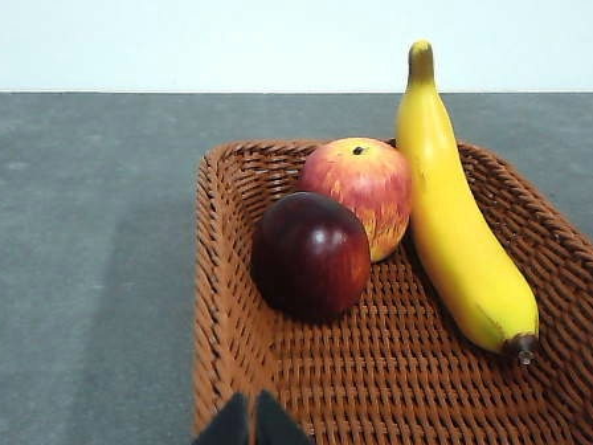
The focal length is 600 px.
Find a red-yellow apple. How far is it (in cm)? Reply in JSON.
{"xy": [362, 188], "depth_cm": 33.5}
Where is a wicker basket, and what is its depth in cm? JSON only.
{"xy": [230, 346], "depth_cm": 23.3}
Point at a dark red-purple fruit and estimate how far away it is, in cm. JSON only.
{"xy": [311, 256], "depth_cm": 29.4}
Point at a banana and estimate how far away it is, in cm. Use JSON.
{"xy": [461, 231], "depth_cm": 32.9}
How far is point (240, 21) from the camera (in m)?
0.65
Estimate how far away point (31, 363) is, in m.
0.30
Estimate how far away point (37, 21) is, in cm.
63.2
